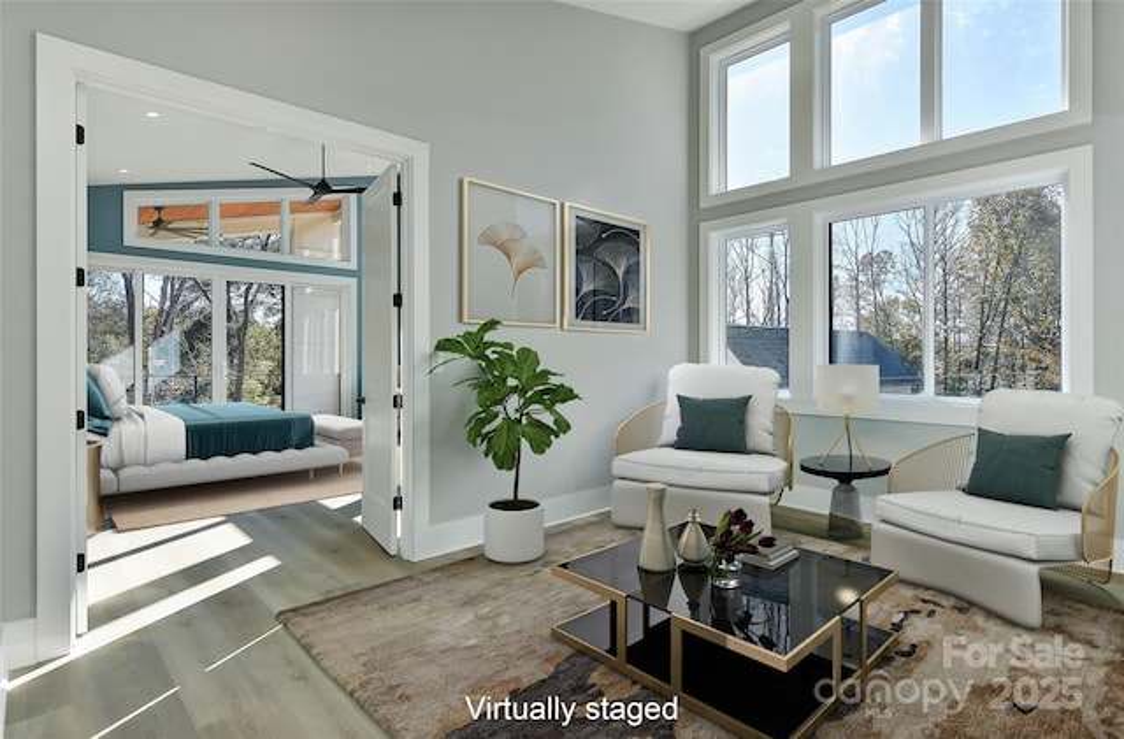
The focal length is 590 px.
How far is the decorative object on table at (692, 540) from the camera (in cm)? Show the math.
Edge pixels: (691, 509), (707, 563)
True span ≈ 21.8 cm
Span in the image = √((707 − 691)² + (563 − 509)²) = 56 px
Distance = focal length × true span / span in the image = 590 × 21.8 / 56 = 229.7 cm
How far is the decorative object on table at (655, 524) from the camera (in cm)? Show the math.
Edge pixels: (657, 483), (657, 573)
True span ≈ 34.5 cm
Span in the image = 573 − 483 = 90 px
Distance = focal length × true span / span in the image = 590 × 34.5 / 90 = 226.2 cm
